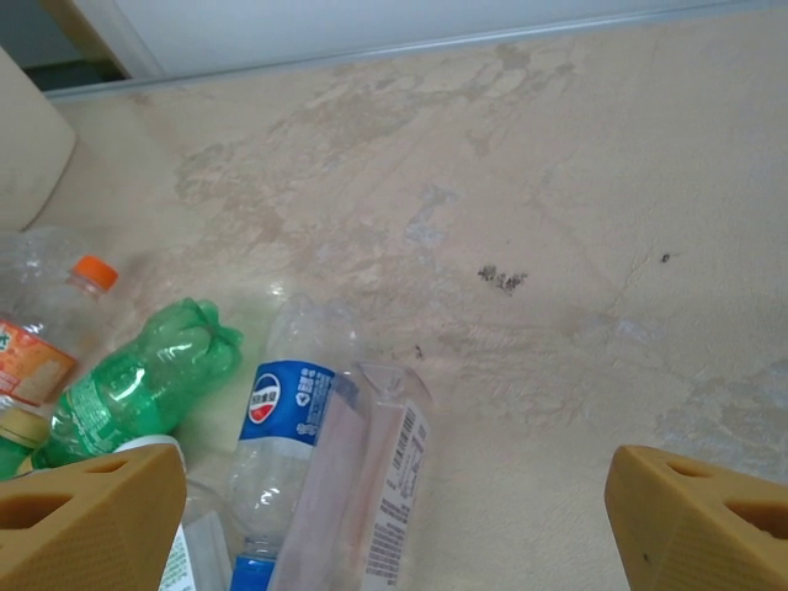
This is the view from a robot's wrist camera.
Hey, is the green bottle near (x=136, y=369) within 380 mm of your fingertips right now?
Yes.
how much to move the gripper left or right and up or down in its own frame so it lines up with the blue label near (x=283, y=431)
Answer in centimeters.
Left by 5.6 cm, down by 10.1 cm.
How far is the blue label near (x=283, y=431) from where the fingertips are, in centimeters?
About 16.5 cm.
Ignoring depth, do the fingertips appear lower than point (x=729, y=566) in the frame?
No.
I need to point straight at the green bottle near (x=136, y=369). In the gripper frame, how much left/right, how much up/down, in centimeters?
Left by 15.5 cm, down by 9.9 cm.
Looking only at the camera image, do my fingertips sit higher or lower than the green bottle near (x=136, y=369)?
Lower.
